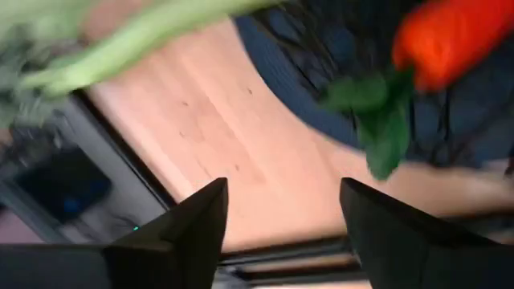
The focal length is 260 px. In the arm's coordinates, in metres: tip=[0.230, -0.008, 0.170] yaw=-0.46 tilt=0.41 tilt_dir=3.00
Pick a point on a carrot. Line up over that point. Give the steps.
Carrot: pixel (450, 32)
Spot straight below the gripper: (339, 88)
Gap right in the picture ≈ 0.063 m
Gap up in the picture ≈ 0.057 m
Picture right, in the arm's axes = (cos(yaw), sin(yaw)) = (cos(-0.46), sin(-0.46)) = (0.896, -0.444)
Picture up, in the arm's axes = (-sin(yaw), cos(yaw)) = (0.444, 0.896)
Move = gap right × picture right + gap up × picture up = 0.063 × (0.896, -0.444) + 0.057 × (0.444, 0.896) = (0.082, 0.023) m
Goal = tip + move = (0.230, -0.008) + (0.082, 0.023) = (0.312, 0.015) m
Distance to move = √(0.082² + 0.023²) = 0.085 m
Lined up already (within 0.02 m)? 0.085 ≥ 0.02, so no
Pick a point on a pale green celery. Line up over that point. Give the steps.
Pale green celery: pixel (170, 17)
Spot straight below the gripper: (339, 88)
Gap right in the picture ≈ -0.068 m
Gap up in the picture ≈ 0.067 m
Picture right, in the arm's axes = (cos(yaw), sin(yaw)) = (cos(-0.46), sin(-0.46)) = (0.896, -0.444)
Picture up, in the arm's axes = (-sin(yaw), cos(yaw)) = (0.444, 0.896)
Move = gap right × picture right + gap up × picture up = -0.068 × (0.896, -0.444) + 0.067 × (0.444, 0.896) = (-0.031, 0.090) m
Goal = tip + move = (0.230, -0.008) + (-0.031, 0.090) = (0.199, 0.082) m
Distance to move = √((-0.031)² + 0.090²) = 0.095 m
Lined up already (within 0.02 m)? 0.095 ≥ 0.02, so no
